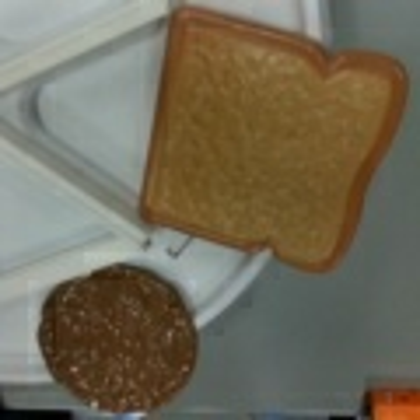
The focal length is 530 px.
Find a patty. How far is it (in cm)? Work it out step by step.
Pixel: (117, 337)
Opposite edges: (40, 337), (194, 337)
Apparent size = 194 - 40 = 154 px
True size: about 7.1 cm
Depth = focal length * true size / apparent size = 530 * 7.1 / 154 = 24.4 cm
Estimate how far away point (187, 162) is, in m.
0.20
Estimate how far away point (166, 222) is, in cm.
20.9
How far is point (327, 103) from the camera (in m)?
0.18
